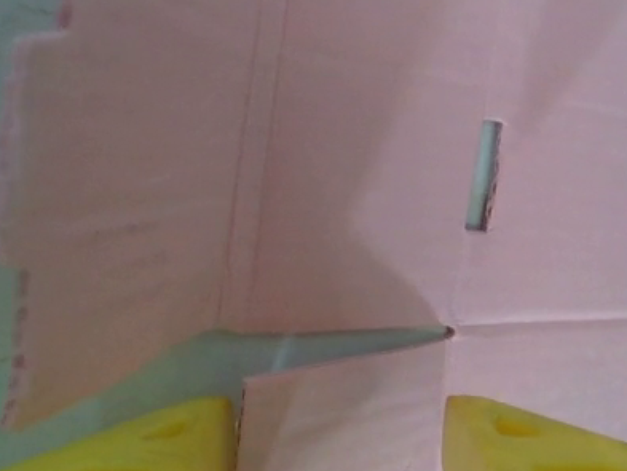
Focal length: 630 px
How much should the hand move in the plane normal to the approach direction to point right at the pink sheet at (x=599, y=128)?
Needs 53mm right and 29mm up to point at the pink sheet at (x=599, y=128).
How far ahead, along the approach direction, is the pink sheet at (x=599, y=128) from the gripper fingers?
Roughly 52mm ahead of the tips.
